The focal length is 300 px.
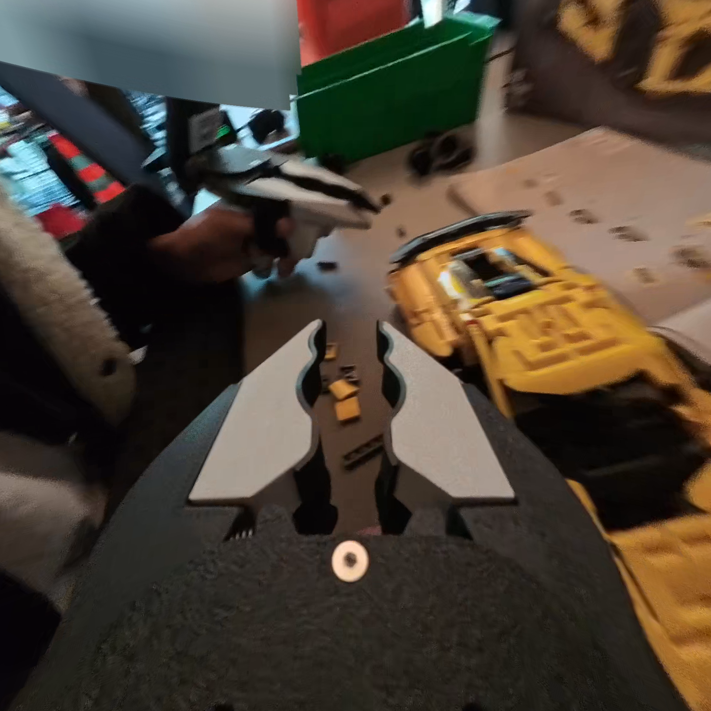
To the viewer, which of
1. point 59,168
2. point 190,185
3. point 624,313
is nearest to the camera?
point 624,313

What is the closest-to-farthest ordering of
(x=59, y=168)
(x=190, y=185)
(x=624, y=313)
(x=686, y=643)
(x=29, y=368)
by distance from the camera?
(x=686, y=643)
(x=624, y=313)
(x=29, y=368)
(x=190, y=185)
(x=59, y=168)

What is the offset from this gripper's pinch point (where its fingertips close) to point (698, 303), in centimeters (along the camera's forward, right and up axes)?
(4.5, 22.8, 1.9)

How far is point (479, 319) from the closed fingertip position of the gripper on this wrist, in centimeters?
7.0

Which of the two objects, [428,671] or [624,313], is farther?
[624,313]

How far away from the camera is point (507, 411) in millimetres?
139

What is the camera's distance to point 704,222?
0.23m

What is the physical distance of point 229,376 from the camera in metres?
0.26

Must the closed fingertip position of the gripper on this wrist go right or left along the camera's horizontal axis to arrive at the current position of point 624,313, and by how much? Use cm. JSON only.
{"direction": "right", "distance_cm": 13.1}

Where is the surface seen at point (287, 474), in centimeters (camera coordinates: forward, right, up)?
(6.8, -1.5, -2.7)

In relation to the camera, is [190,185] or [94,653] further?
[190,185]

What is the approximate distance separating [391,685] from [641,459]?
15.0 centimetres

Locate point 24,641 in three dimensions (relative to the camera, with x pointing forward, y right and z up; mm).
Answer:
(156, -173, -150)

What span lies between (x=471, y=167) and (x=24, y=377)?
0.49 meters

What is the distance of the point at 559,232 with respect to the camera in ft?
0.89

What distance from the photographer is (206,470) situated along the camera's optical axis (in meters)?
0.07

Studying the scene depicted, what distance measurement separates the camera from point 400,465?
7.0 centimetres

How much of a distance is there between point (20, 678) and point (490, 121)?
0.71m

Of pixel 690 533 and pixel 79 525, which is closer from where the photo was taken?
pixel 690 533

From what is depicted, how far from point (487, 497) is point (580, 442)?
108mm

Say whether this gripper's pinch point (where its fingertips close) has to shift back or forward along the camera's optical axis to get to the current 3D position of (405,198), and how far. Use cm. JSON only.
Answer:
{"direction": "forward", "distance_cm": 23.3}

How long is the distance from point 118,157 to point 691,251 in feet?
4.15

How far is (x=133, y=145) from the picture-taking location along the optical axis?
102.6 cm

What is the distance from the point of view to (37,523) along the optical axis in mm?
171

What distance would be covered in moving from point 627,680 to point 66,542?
0.27 m

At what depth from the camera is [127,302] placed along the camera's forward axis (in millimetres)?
321

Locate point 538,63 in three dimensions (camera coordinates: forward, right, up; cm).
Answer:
(38.8, 23.8, 38.0)
